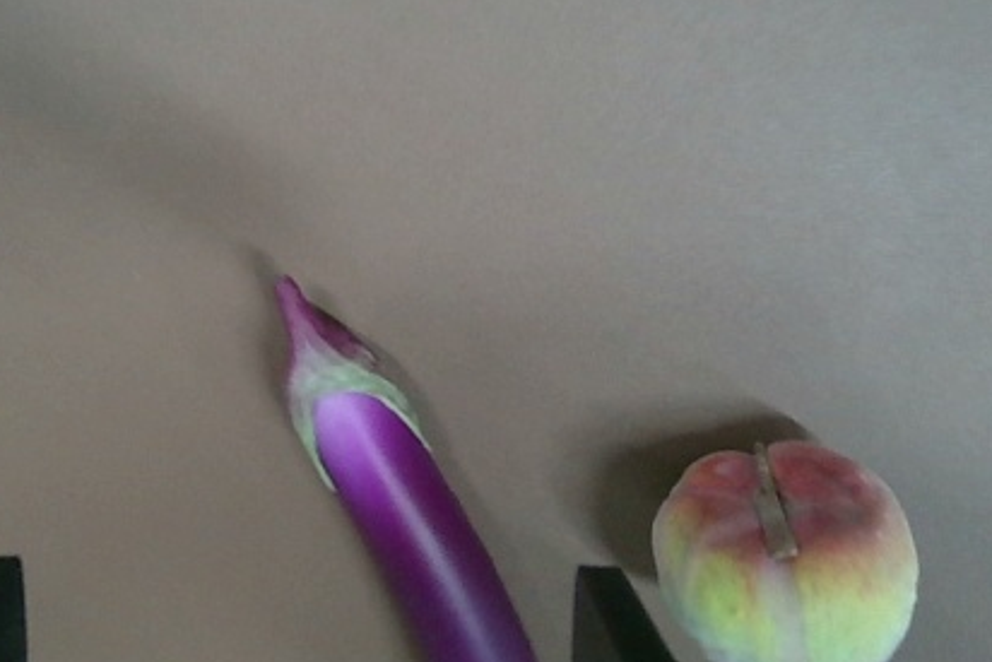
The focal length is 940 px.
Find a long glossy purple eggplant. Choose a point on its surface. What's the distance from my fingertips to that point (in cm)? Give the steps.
Where the fingertips would meet: at (300, 618), depth: about 16.4 cm
Long glossy purple eggplant: at (355, 422), depth: about 29.8 cm
Ahead = object depth - fingertip depth = 29.8 - 16.4 = 13.4 cm
Right of the fingertips: about 0.9 cm
Down from the fingertips: about -1.2 cm
Distance = sqrt(ahead^2 + right^2 + down^2) = sqrt(13.4^2 + 0.9^2 + (-1.2)^2) = 13.5 cm
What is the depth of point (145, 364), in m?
0.339
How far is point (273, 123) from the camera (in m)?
0.311
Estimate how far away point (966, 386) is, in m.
0.321
